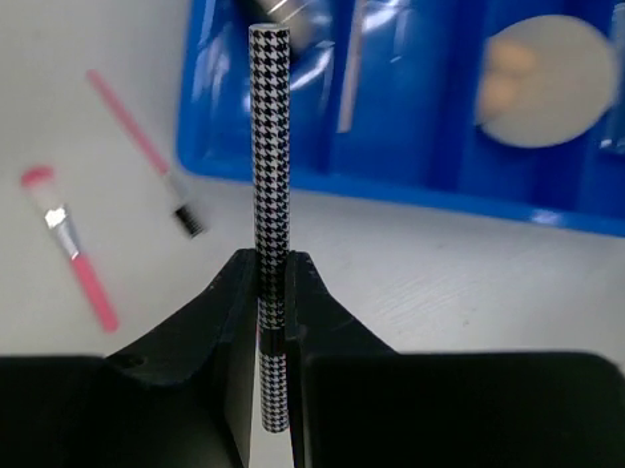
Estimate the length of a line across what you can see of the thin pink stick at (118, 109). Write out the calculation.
True size ~ 8.4 cm
Endpoints: (90, 71), (166, 173)
Size in the image = sqrt((166 - 90)**2 + (173 - 71)**2) = 127 px
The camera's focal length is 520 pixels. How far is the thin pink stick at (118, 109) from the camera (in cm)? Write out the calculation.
Distance = focal length * true size / size in the image = 520 * 8.4 / 127 = 34.4 cm
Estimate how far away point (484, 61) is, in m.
0.315
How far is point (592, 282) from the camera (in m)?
0.398
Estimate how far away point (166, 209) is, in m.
0.361
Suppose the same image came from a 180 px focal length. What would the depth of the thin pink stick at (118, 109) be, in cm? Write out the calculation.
Distance = focal length * true size / size in the image = 180 * 8.4 / 127 = 11.9 cm
